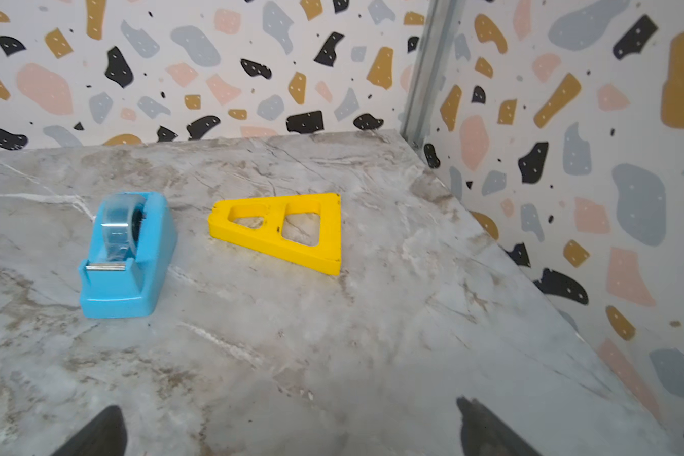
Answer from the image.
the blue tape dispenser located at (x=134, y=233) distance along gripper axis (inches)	6.8
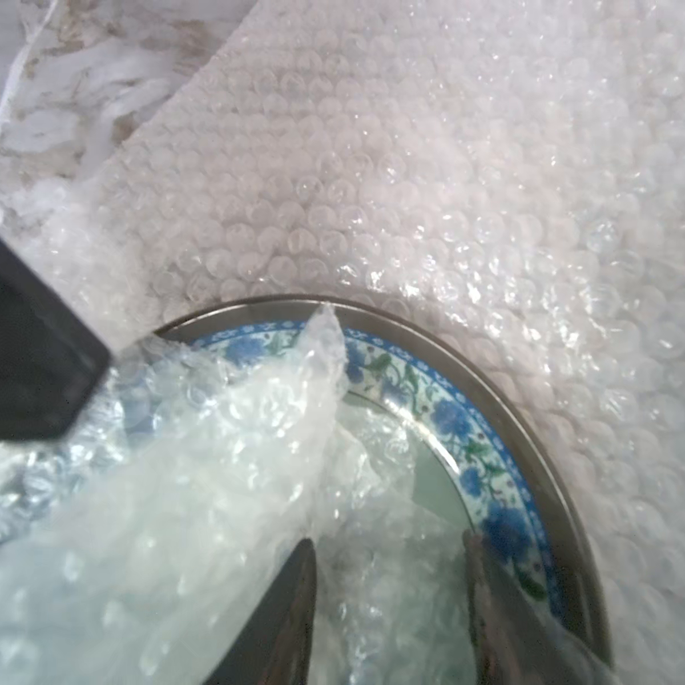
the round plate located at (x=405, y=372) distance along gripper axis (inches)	1.2
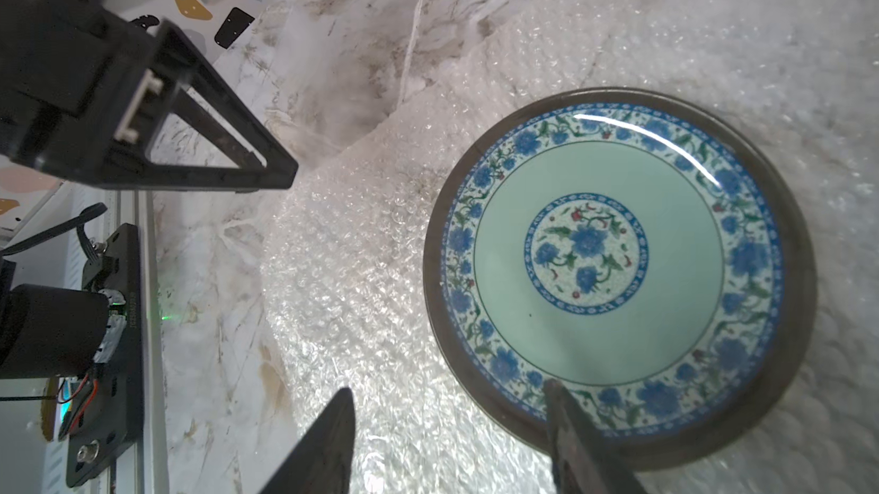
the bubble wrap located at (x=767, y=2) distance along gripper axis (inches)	5.3
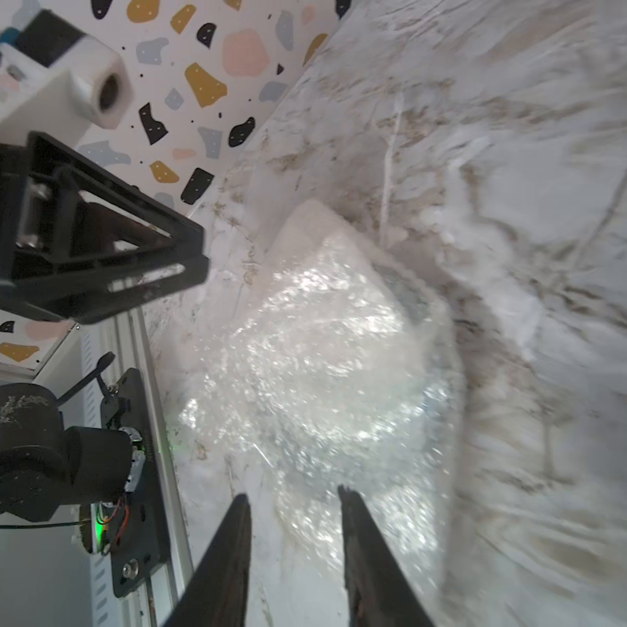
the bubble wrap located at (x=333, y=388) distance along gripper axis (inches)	4.3
